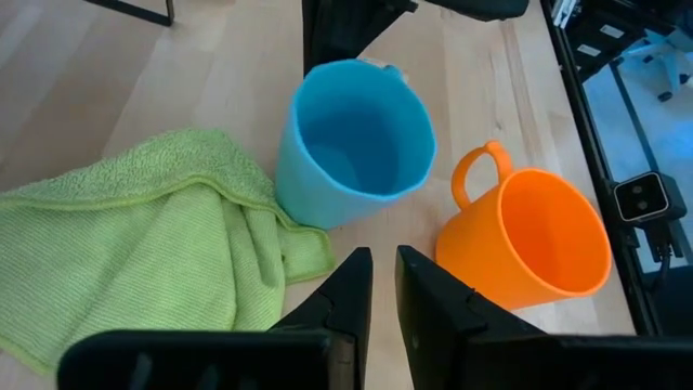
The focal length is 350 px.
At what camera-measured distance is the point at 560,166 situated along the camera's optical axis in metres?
0.39

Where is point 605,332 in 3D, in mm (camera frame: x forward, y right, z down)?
(311, 230, 120)

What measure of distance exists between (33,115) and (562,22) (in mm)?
656

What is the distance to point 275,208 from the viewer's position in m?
0.24

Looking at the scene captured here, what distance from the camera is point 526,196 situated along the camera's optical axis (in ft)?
0.83

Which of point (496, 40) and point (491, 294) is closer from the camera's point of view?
point (491, 294)

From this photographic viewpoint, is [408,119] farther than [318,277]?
No

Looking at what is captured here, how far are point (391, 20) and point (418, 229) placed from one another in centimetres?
16.3

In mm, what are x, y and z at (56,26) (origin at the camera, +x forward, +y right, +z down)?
(270, -228, -134)

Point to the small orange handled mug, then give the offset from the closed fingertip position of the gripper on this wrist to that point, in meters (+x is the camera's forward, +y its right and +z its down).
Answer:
(532, 238), offset (0.161, 0.132, 0.012)

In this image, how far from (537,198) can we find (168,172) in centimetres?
25.2

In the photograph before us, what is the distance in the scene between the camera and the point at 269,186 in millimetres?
247

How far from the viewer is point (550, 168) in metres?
0.39

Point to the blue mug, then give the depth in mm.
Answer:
[352, 141], 254 mm

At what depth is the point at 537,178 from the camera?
23.9 centimetres

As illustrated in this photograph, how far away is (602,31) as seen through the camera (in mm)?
631

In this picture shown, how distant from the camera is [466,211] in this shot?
0.26 metres

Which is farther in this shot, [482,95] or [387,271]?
[482,95]

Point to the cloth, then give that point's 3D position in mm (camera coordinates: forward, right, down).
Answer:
(142, 255), at (205, -122, 33)

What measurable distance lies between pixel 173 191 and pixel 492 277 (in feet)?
0.69
